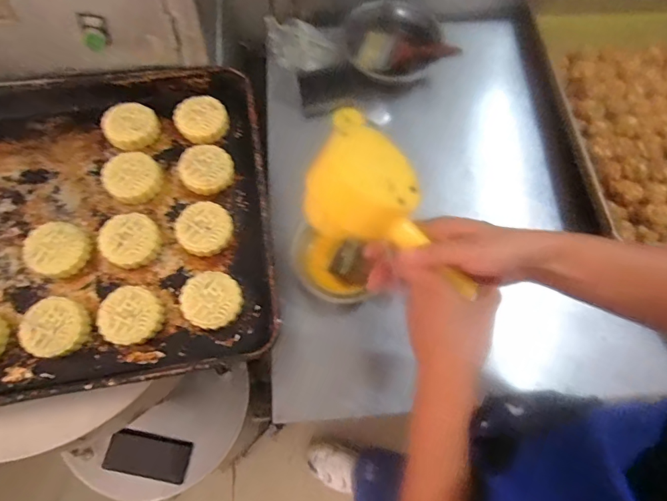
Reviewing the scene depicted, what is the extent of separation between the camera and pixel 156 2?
0.529m

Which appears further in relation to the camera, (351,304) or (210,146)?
(351,304)

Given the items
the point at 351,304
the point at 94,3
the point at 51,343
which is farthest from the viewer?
the point at 351,304

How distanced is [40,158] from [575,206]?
85.4 centimetres

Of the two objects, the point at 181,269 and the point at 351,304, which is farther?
the point at 351,304

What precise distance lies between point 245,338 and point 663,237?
690mm

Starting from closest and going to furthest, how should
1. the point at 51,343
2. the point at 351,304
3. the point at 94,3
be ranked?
the point at 51,343 → the point at 94,3 → the point at 351,304

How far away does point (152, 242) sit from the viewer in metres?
0.517

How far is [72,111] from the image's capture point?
0.584 meters

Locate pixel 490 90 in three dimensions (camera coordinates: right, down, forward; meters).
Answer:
(0.283, -0.288, 0.758)

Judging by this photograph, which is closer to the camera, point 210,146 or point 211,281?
point 211,281

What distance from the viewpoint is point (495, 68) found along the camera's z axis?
749mm

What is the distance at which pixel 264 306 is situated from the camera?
524 millimetres

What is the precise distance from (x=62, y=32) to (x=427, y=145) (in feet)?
1.949

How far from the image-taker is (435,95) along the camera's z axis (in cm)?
78.6

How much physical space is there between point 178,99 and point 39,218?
9.52 inches

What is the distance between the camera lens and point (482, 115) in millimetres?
774

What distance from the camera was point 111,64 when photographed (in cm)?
56.6

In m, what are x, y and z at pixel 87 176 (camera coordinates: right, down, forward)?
(-0.327, -0.098, 0.561)

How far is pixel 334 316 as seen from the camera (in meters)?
0.740

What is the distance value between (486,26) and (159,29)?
0.566m

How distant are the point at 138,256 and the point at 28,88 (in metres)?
0.294

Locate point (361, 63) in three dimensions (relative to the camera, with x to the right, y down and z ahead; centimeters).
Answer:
(5.6, -36.9, 83.3)
